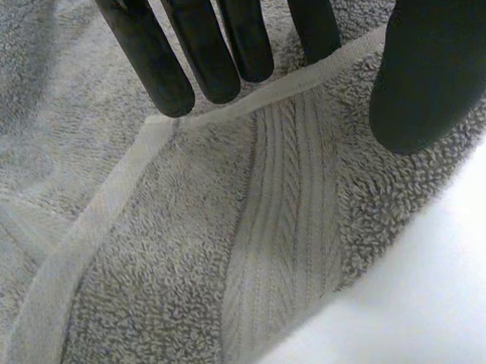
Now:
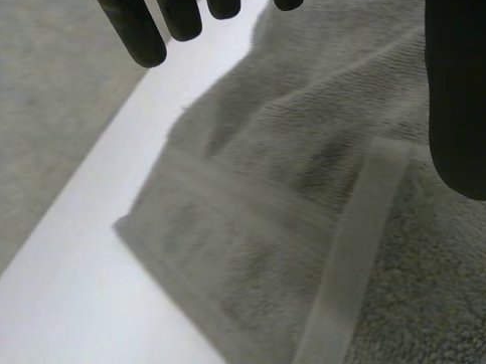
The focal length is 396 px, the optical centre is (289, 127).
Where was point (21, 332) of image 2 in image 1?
out of view
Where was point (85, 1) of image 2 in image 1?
out of view
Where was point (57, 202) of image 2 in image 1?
out of view
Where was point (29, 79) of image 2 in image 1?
out of view
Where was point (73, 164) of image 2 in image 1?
out of view
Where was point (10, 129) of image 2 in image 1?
out of view
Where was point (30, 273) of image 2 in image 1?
out of view
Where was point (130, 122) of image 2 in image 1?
out of view
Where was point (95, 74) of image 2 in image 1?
out of view
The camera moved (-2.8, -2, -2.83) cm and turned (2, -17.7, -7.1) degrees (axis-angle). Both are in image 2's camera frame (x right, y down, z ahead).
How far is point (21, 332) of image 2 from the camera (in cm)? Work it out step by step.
In image 1: out of view, so can't triangulate
Depth ≈ 42.7 cm
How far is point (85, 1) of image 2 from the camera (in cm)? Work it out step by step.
In image 1: out of view, so can't triangulate
Depth ≈ 55.1 cm
